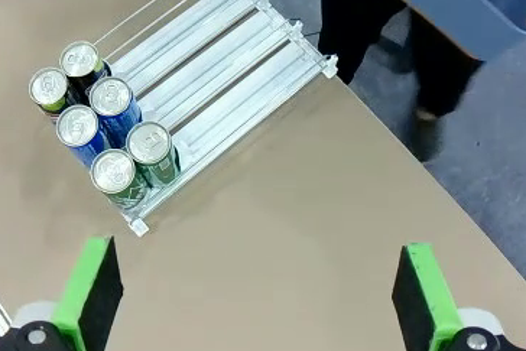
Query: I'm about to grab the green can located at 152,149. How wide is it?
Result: 4.6 centimetres
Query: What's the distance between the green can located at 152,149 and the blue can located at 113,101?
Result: 7.7 centimetres
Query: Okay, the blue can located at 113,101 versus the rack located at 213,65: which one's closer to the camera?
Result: the blue can
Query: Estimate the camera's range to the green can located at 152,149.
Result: 59.1 centimetres
